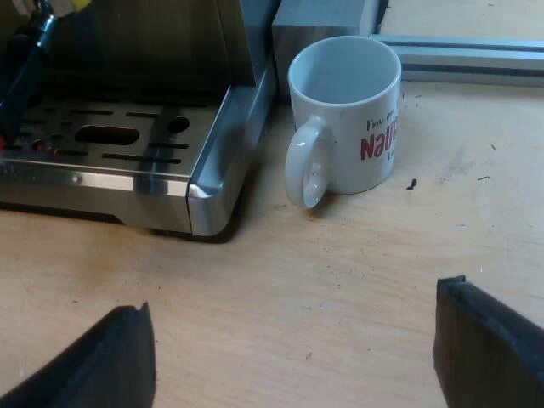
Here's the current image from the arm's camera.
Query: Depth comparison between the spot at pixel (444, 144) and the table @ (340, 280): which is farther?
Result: The spot at pixel (444, 144)
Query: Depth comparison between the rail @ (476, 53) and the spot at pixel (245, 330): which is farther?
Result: The rail @ (476, 53)
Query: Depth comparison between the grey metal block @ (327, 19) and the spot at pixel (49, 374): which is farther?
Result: The grey metal block @ (327, 19)
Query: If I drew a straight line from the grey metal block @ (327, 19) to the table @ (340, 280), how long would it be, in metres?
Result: 0.222 metres
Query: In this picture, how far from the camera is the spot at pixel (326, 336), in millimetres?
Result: 351 millimetres
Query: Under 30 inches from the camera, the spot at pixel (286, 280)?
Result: Yes
